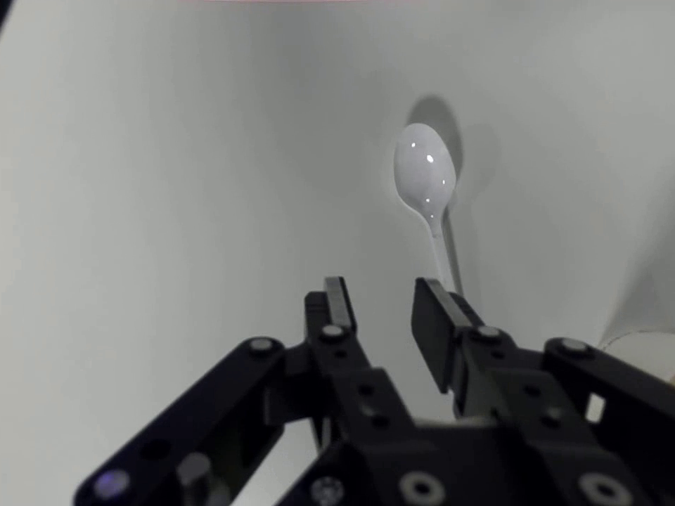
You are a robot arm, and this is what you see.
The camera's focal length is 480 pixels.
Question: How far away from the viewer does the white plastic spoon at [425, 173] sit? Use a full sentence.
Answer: The distance from the camera to the white plastic spoon at [425, 173] is 31.0cm.

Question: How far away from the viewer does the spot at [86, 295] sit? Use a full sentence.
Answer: The distance from the camera to the spot at [86, 295] is 33.7cm.

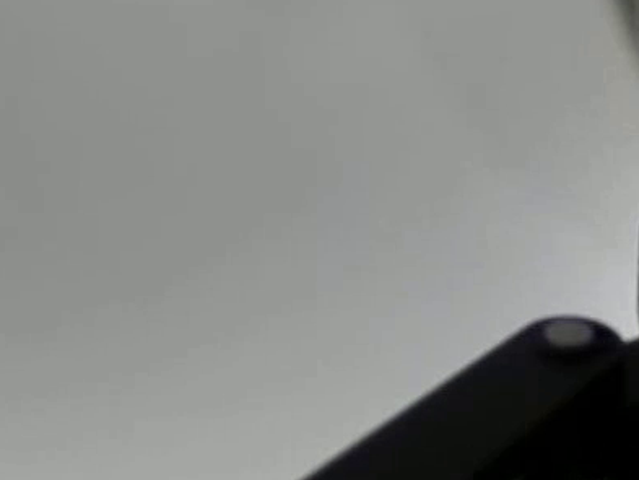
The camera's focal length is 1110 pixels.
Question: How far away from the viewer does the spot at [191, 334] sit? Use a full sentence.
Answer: The distance from the camera to the spot at [191, 334] is 27.7cm.

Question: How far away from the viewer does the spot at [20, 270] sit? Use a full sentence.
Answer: The distance from the camera to the spot at [20, 270] is 26.6cm.

